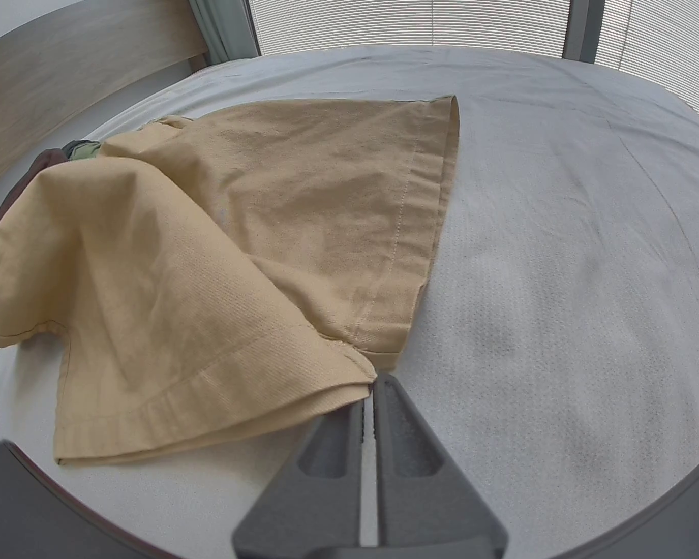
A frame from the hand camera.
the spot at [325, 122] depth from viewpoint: 8 inches
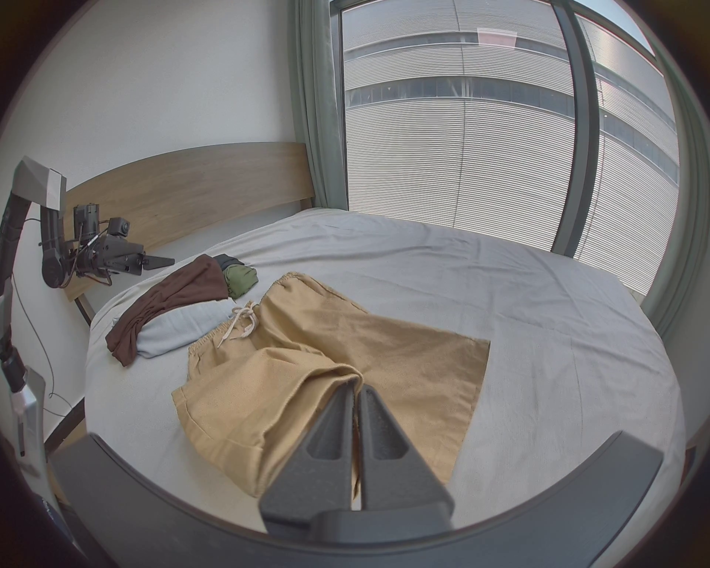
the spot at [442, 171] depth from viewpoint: 35 inches
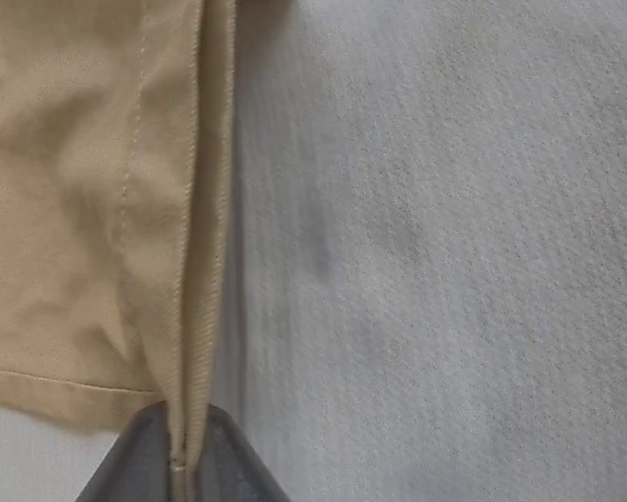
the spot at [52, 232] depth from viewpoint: 5 inches
